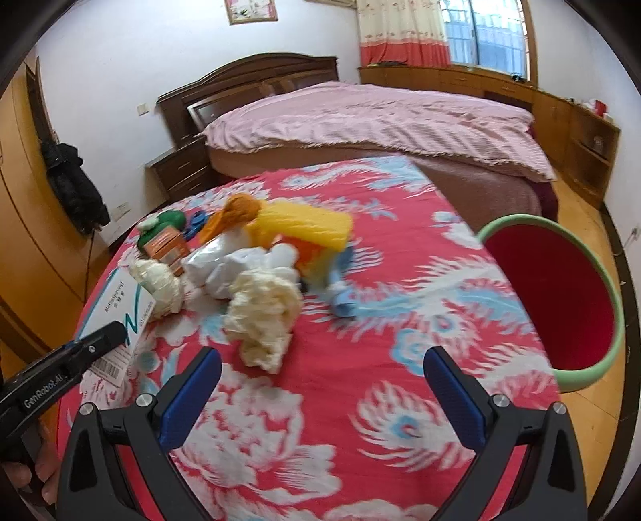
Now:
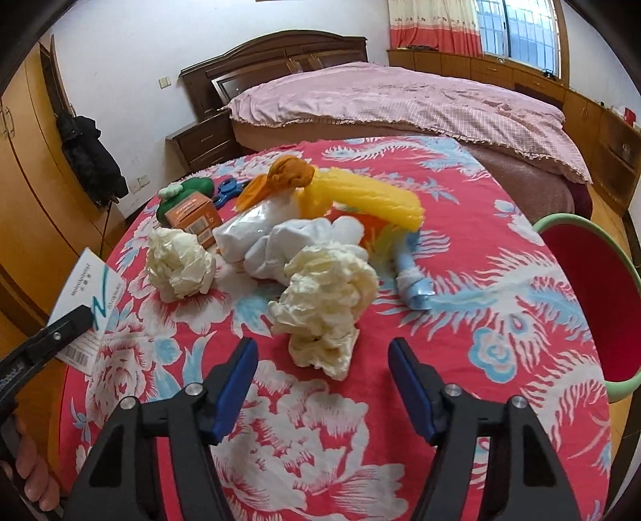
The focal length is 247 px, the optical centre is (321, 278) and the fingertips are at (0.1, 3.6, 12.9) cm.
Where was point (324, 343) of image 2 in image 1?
[260, 344]
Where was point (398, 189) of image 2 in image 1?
[336, 214]
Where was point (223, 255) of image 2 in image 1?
[191, 281]
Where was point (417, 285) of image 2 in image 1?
[340, 296]
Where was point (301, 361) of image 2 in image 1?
[248, 362]
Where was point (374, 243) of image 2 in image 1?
[315, 263]
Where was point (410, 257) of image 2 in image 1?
[339, 273]
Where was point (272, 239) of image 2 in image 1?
[225, 266]
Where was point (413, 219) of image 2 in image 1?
[337, 241]
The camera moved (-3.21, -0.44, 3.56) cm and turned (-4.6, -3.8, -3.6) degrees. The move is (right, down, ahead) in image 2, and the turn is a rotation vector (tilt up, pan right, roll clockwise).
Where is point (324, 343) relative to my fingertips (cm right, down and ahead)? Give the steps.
In image 1: (260, 344)
Lens distortion: too large to triangulate
Depth by eye ≈ 12.3 cm
Right of the camera = (x - centre x) · depth / focal length = (324 - 321) · 12.3 / 247 = 0.1 cm
Down from the camera = (y - centre y) · depth / focal length = (343 - 278) · 12.3 / 247 = 3.2 cm
From the fingertips = (right, down, depth) - fingertips = (0.1, 3.2, 12.3) - (0.1, 3.6, 12.9) = (0.0, -0.4, -0.6) cm
Between the fingers? yes
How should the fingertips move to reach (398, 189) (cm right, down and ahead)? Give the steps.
In image 1: (336, 214)
Lens distortion: too large to triangulate
Depth by eye ≈ 17.1 cm
Right of the camera ≈ 5.8 cm
Down from the camera ≈ -6.7 cm
From the fingertips = (right, down, depth) - fingertips = (5.8, -6.7, 17.1) - (0.1, 3.6, 12.9) = (5.7, -10.3, 4.2) cm
Between the fingers? no
